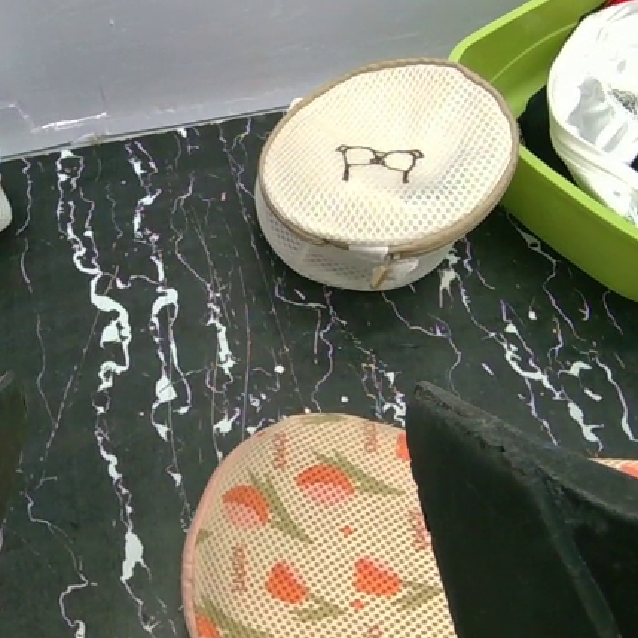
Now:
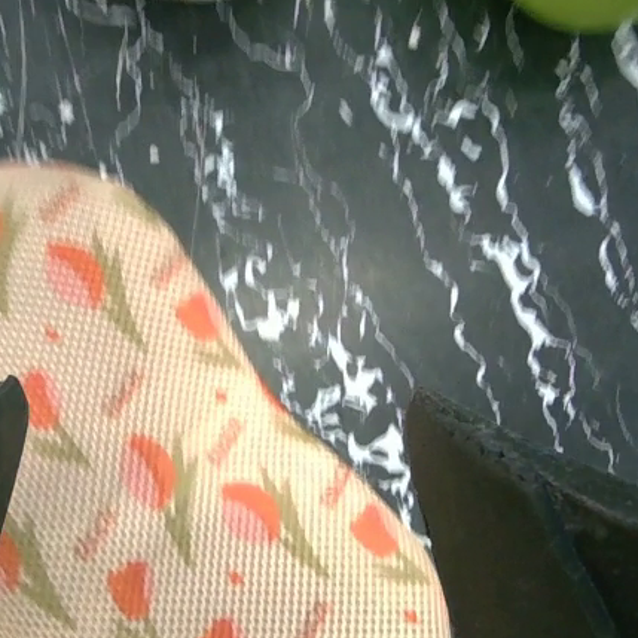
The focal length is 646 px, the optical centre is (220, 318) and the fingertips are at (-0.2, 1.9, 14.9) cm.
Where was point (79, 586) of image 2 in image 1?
out of view
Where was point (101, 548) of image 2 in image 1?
out of view
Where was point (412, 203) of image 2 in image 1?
[551, 433]
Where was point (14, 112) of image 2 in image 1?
[242, 367]
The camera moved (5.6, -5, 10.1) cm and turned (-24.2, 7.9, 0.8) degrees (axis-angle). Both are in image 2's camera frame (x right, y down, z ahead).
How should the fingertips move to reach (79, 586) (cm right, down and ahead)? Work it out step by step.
Match in image 1: out of view, so can't triangulate
Estimated depth ≈ 23.9 cm
Right of the camera = (x - centre x) · depth / focal length = (79 - 220) · 23.9 / 646 = -5.2 cm
Down from the camera = (y - centre y) · depth / focal length = (586 - 318) · 23.9 / 646 = 9.9 cm
Offset = (right, down, depth) - fingertips = (-5.2, 9.9, 23.9) - (-0.2, 1.9, 14.9) = (-5.0, 8.0, 9.0) cm
Between the fingers? no
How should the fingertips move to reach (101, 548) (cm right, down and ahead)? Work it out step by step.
Match in image 1: out of view, so can't triangulate
Estimated depth ≈ 24.3 cm
Right of the camera = (x - centre x) · depth / focal length = (101 - 220) · 24.3 / 646 = -4.5 cm
Down from the camera = (y - centre y) · depth / focal length = (548 - 318) · 24.3 / 646 = 8.7 cm
Offset = (right, down, depth) - fingertips = (-4.5, 8.7, 24.3) - (-0.2, 1.9, 14.9) = (-4.3, 6.8, 9.4) cm
Between the fingers? no
